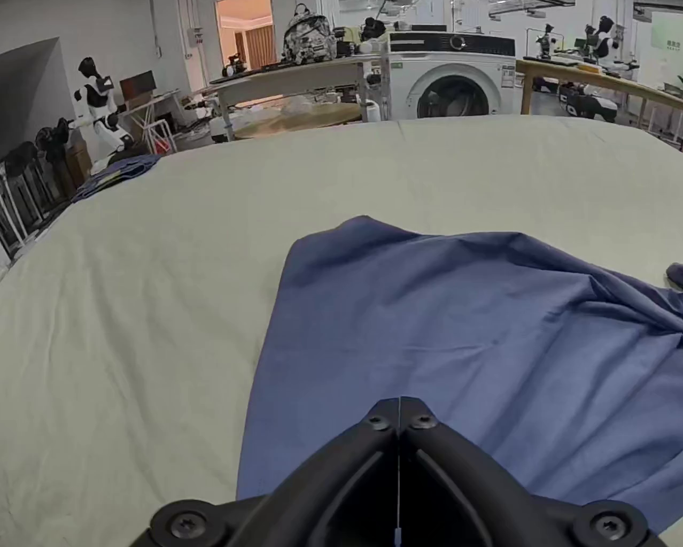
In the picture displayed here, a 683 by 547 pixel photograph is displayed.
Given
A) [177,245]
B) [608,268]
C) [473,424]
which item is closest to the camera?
[473,424]

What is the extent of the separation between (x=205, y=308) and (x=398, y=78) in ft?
4.039

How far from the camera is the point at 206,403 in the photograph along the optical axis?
0.711ft

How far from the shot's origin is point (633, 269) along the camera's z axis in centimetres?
23.5

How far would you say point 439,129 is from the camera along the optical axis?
661 millimetres

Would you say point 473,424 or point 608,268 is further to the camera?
point 608,268

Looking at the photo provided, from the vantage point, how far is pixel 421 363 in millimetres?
211

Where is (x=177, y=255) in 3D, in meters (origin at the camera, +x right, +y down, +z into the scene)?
(-0.221, -0.023, 0.375)

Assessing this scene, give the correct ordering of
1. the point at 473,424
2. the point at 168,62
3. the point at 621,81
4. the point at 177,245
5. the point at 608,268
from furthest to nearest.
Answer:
the point at 168,62 → the point at 621,81 → the point at 177,245 → the point at 608,268 → the point at 473,424

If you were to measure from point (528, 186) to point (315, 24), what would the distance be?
135.5 centimetres

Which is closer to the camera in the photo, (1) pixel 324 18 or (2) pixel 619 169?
(2) pixel 619 169

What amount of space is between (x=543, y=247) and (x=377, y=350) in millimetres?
197

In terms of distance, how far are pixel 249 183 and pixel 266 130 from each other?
3.666 ft

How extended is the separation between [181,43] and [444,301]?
6.203 meters

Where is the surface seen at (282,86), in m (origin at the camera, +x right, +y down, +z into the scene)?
(-0.311, -0.882, 1.271)

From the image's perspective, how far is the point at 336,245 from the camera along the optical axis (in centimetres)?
30.5

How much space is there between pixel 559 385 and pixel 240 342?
0.262 m

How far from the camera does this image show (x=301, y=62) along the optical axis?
1.231 meters

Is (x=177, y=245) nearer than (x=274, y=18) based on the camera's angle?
Yes

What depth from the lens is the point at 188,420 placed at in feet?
0.679

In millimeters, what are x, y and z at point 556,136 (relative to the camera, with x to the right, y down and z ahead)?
(532, -352, 584)

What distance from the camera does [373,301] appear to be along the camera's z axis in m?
0.259

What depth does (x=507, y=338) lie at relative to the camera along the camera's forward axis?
0.698ft
